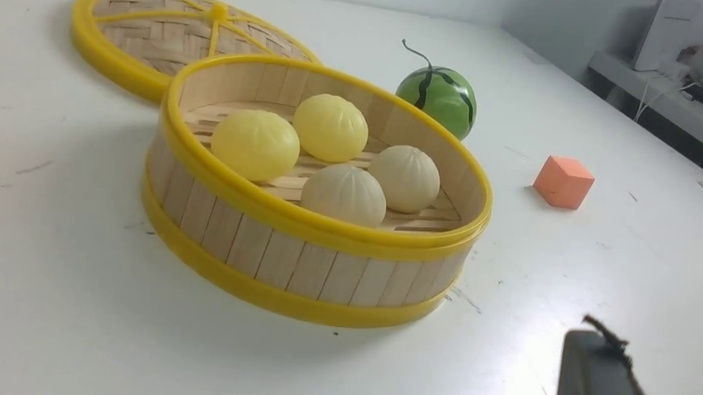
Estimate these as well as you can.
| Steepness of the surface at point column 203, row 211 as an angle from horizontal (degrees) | 89 deg |
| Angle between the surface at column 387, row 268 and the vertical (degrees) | 1 deg |
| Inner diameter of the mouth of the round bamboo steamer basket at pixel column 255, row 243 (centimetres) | 21 cm |
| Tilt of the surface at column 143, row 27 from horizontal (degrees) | 14 deg |
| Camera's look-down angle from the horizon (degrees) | 29 deg |
